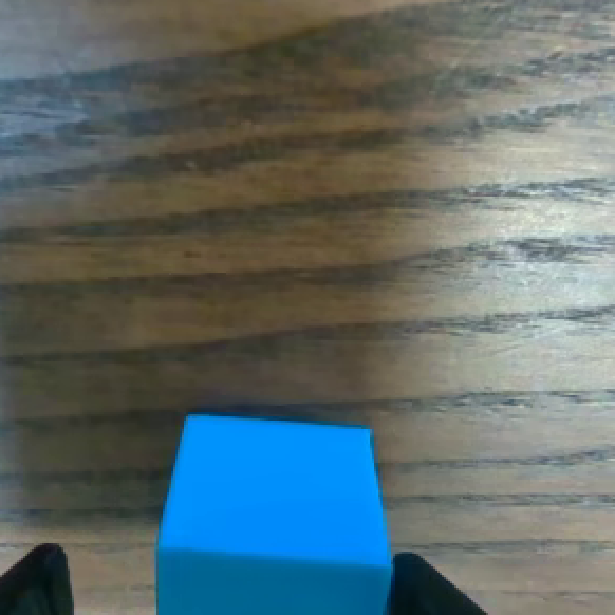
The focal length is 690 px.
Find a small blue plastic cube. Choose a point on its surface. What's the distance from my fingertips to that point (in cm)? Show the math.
Where the fingertips would meet: at (230, 581), depth ≈ 9.8 cm
Small blue plastic cube: at (271, 550), depth ≈ 7.6 cm
Forward = object depth - fingertip depth = 7.6 - 9.8 = -2.2 cm
Right of the fingertips ≈ 0.4 cm
Down from the fingertips ≈ -1.0 cm
Distance = √(forward² + right² + down²) = √((-2.2)² + 0.4² + (-1.0)²) = 2.4 cm
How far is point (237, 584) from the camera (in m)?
0.077
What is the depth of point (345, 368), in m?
0.091
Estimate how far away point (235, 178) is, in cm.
7.9
